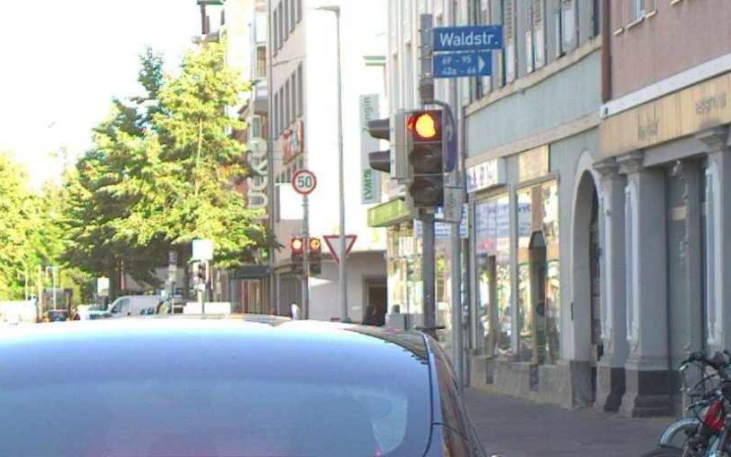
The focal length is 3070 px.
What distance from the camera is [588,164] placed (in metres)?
44.2

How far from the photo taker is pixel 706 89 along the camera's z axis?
3488 cm

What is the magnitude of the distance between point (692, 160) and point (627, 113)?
3.57 m

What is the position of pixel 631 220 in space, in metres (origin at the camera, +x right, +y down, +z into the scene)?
(3.38, -0.10, 39.43)

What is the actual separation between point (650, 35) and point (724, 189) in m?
3.98

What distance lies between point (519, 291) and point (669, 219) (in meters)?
15.0

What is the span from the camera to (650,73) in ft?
128

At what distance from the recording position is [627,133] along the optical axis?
4101 cm

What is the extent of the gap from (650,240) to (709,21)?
15.8 ft

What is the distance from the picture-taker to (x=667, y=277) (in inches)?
1480

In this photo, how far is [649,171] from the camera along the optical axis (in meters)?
39.3

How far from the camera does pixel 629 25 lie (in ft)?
134

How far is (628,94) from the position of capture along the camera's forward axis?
1611 inches

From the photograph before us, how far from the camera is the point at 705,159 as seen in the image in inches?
1393

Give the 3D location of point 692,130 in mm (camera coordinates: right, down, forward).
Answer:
(3747, -1118, 35671)

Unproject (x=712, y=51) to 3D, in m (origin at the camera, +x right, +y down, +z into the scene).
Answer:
(3.90, -1.97, 34.92)

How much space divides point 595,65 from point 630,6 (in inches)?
128

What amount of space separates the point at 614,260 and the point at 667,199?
18.8 feet
